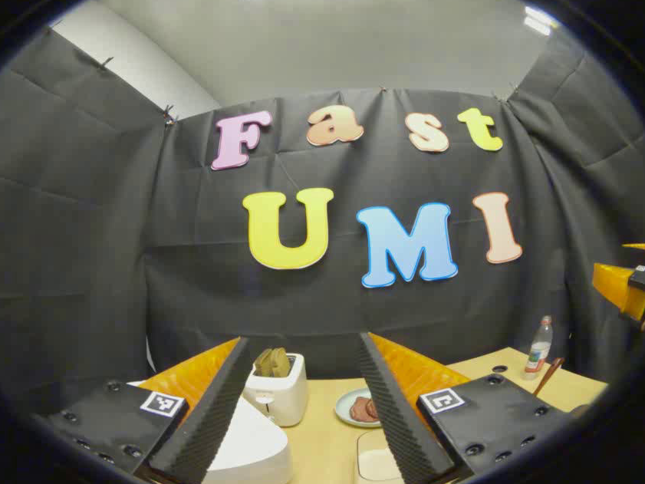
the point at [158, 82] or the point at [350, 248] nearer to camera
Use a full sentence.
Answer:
Of the point at [158, 82] and the point at [350, 248], the lower depth value goes to the point at [350, 248].
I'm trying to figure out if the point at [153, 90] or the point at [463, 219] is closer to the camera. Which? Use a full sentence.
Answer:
In this photo, of the point at [153, 90] and the point at [463, 219], the one closer to the camera is the point at [463, 219].
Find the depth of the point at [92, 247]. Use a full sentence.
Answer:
The distance from the camera to the point at [92, 247] is 25.0 inches.
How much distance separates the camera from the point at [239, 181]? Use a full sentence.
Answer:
From where the picture was taken, the point at [239, 181] is about 37.6 inches away.
